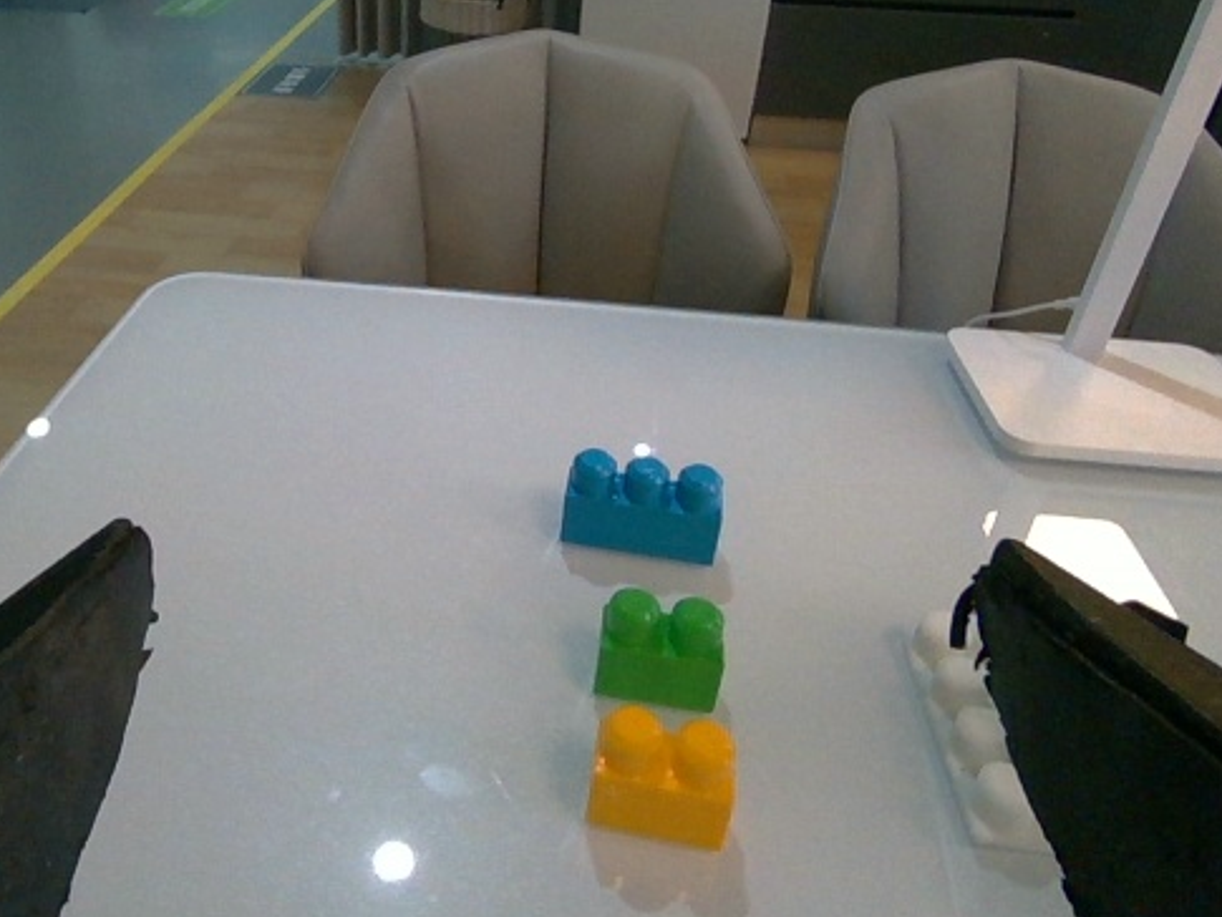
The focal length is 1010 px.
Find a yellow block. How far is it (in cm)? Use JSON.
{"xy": [661, 784], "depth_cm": 43.7}
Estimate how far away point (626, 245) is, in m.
1.04
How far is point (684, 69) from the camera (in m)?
0.99
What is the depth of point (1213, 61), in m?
0.68
